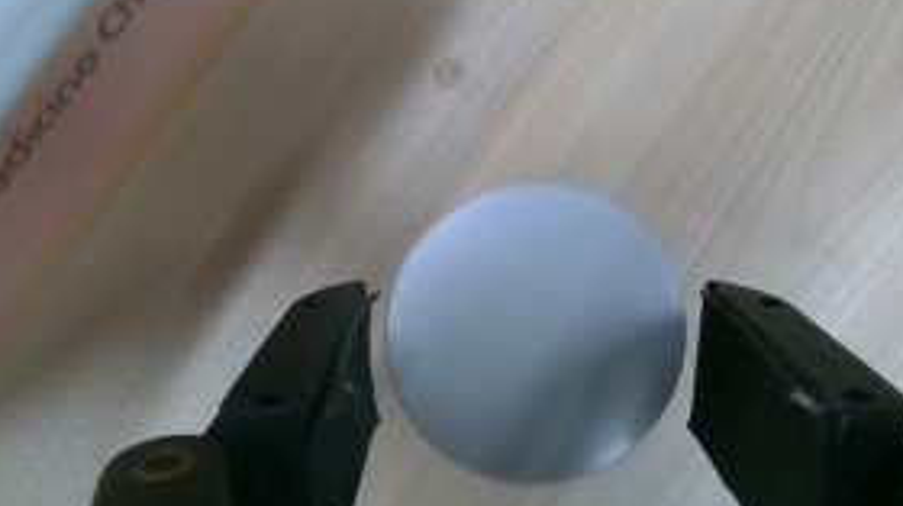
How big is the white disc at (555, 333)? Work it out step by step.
Real size ≈ 3.5 cm
Opposite edges: (388, 333), (685, 333)
Apparent size = 685 - 388 = 297 px
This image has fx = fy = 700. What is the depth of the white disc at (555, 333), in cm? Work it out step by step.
Depth = focal length × real size / apparent size = 700 × 3.5 / 297 = 8.2 cm
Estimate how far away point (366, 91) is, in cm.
14.1
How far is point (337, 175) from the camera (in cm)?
14.1
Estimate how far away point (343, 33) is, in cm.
13.9
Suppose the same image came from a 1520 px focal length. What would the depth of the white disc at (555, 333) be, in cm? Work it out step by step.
Depth = focal length × real size / apparent size = 1520 × 3.5 / 297 = 17.9 cm
